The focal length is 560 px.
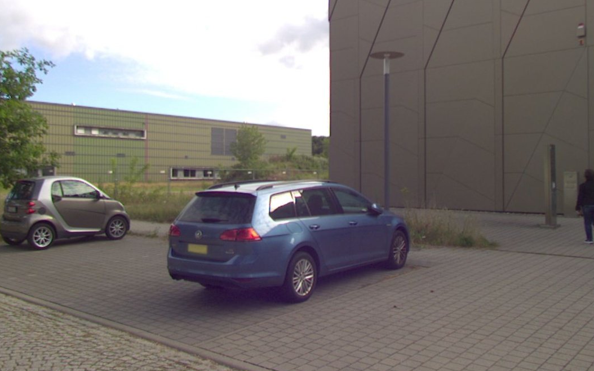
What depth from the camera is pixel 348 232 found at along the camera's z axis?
784 cm

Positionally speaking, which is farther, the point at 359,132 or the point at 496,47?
the point at 359,132

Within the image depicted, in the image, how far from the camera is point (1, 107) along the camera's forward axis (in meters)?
15.2

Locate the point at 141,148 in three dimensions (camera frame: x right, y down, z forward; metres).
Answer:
(-21.97, -5.12, 78.48)

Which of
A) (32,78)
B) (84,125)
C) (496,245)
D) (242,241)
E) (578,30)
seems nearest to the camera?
(242,241)

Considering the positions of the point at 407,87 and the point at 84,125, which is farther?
the point at 84,125

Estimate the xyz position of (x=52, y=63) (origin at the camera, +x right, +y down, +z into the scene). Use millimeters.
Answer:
(-6859, -3333, 15428)

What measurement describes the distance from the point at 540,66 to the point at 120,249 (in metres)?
13.5

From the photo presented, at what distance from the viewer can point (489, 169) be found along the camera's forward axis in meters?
18.6

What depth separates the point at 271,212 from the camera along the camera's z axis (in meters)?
6.86

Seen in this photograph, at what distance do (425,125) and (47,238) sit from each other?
13.1 meters

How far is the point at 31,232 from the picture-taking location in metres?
11.9

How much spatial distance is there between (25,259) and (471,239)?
8.79 meters

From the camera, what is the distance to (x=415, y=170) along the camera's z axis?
20.3m

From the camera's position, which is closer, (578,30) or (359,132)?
(578,30)

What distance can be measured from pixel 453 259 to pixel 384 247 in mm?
1866

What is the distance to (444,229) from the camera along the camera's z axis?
12.0m

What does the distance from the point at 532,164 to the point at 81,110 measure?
2549 inches

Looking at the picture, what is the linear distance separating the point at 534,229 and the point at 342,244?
832cm

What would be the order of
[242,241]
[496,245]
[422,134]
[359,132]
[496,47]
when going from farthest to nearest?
[359,132] > [422,134] > [496,47] > [496,245] > [242,241]

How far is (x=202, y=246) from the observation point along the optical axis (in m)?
6.75

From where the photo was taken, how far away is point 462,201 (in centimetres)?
1918

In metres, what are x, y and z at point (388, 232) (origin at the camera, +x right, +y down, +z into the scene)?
(1.38, 0.70, 8.68)
